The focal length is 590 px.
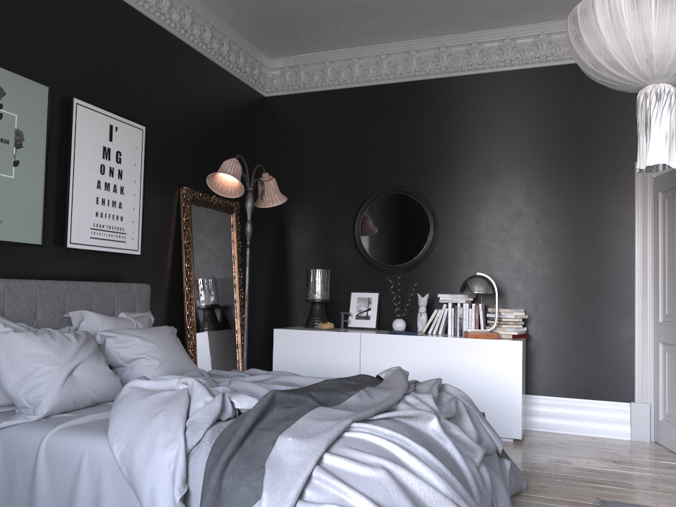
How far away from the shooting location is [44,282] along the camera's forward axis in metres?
3.75

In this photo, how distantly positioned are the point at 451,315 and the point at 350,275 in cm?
126

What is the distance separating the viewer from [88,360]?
3.31 metres

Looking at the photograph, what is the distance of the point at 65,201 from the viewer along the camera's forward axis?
408 centimetres

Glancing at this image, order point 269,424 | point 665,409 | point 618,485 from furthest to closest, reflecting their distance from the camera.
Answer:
point 665,409 → point 618,485 → point 269,424

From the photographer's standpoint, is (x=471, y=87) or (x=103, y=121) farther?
(x=471, y=87)

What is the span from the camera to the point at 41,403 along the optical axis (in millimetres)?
2981

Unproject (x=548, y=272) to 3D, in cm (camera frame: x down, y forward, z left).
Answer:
(7, 562, -203)

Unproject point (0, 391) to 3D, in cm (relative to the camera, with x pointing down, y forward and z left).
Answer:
(68, 312, 180)

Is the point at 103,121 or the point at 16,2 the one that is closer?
the point at 16,2

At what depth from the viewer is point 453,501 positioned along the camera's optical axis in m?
2.26

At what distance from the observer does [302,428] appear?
2442mm

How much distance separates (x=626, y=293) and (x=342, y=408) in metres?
3.69

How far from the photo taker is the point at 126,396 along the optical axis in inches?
113

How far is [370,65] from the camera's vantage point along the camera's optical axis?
20.8 feet

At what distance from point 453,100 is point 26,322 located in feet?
14.6

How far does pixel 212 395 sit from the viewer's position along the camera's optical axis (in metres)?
2.91

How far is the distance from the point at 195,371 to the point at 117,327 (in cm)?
71

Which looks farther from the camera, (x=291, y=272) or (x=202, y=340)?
(x=291, y=272)

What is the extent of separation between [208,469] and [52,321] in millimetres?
2025

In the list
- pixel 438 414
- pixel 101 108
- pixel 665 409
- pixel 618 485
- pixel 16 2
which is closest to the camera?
pixel 438 414

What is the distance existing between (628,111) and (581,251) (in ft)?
4.47

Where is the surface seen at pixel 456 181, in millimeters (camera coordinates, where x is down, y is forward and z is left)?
(-852, 5983, -1211)
